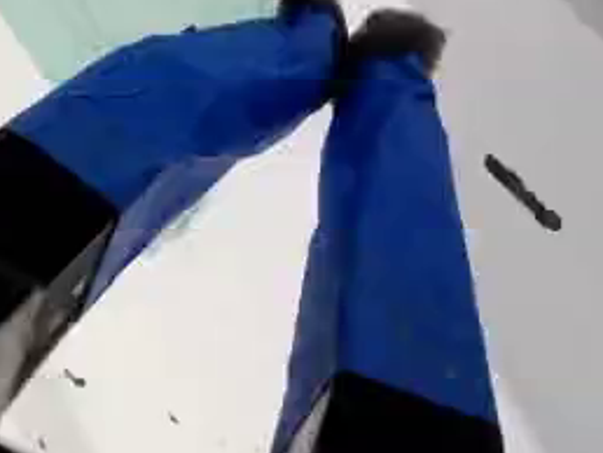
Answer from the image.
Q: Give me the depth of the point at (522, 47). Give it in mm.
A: 184 mm from the camera.
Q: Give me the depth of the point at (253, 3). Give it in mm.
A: 221 mm from the camera.
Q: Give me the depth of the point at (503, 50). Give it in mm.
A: 187 mm from the camera.
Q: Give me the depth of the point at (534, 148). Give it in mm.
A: 187 mm from the camera.
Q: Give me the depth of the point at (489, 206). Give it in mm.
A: 197 mm from the camera.
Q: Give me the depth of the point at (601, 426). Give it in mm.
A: 189 mm from the camera.
